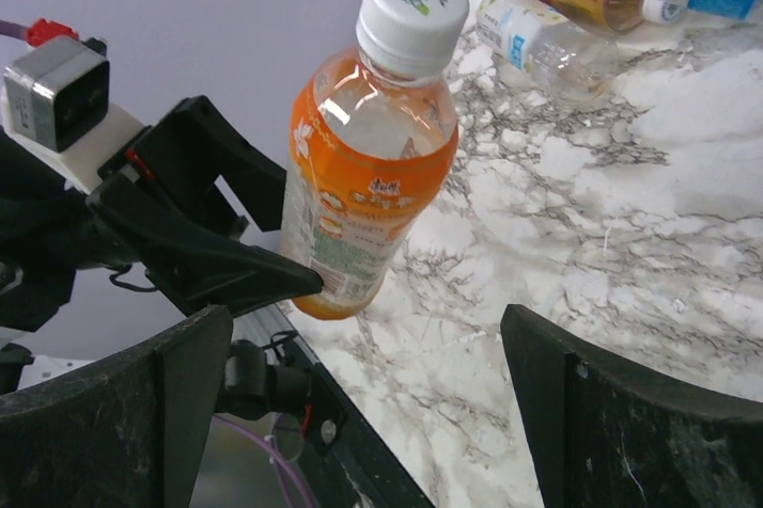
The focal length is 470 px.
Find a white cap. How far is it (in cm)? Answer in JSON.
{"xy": [411, 28], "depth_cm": 13.1}
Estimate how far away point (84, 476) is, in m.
0.076
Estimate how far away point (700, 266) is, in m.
0.337
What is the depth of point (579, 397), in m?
0.092
